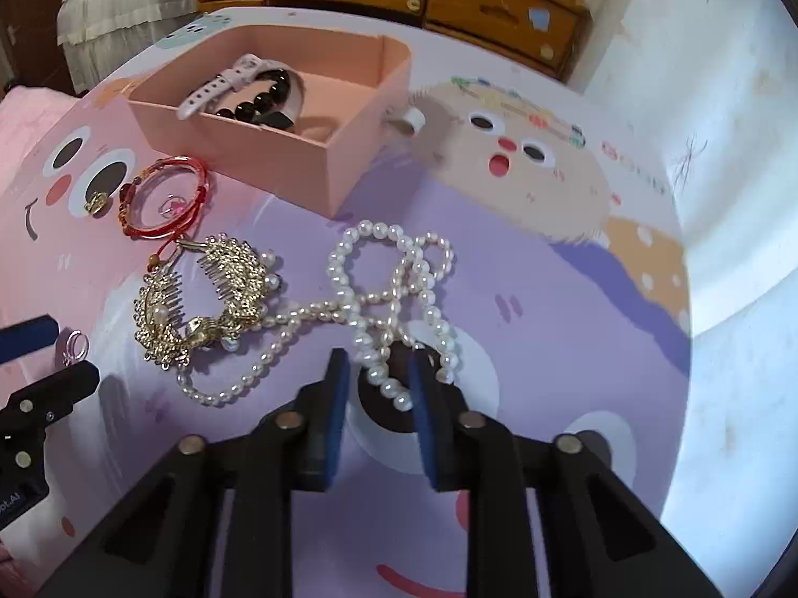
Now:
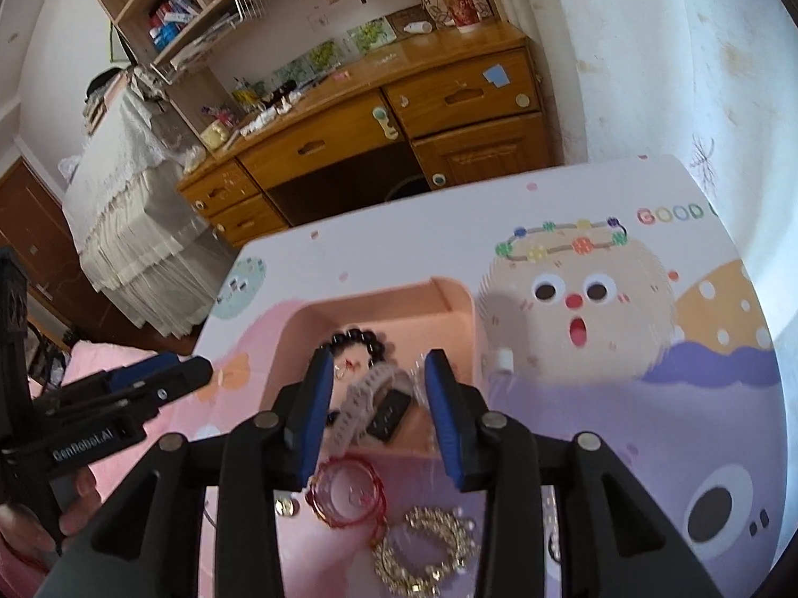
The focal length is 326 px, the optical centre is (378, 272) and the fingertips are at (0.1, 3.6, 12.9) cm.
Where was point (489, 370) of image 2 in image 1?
[391, 116]
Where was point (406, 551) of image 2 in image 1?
[182, 287]
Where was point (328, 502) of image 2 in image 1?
[139, 206]
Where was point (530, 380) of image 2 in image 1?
[427, 169]
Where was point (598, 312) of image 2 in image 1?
[527, 166]
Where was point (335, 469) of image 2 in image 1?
[170, 172]
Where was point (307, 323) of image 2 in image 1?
[237, 44]
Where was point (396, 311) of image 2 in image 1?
[326, 69]
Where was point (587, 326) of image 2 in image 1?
[511, 167]
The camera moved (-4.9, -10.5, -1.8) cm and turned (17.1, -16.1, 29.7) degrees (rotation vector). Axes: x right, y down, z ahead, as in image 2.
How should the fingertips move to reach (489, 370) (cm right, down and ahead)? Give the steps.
In image 1: (391, 116)
Lens distortion: too large to triangulate
Depth by eye: about 20.0 cm
Right of the camera: about 7.3 cm
Down from the camera: about 6.4 cm
From the fingertips = (right, down, depth) - fingertips = (7.3, 6.4, 20.0) - (0.1, 3.6, 12.9) = (7.2, 2.8, 7.1) cm
Would the fingertips close on that exact spot? no
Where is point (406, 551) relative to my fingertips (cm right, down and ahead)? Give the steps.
In image 1: (182, 287)
Lens distortion: too large to triangulate
Depth by eye: about 16.3 cm
Right of the camera: about 1.9 cm
Down from the camera: about 19.3 cm
From the fingertips = (right, down, depth) - fingertips = (1.9, 19.3, 16.3) - (0.1, 3.6, 12.9) = (1.8, 15.7, 3.4) cm
Would the fingertips close on that exact spot? no
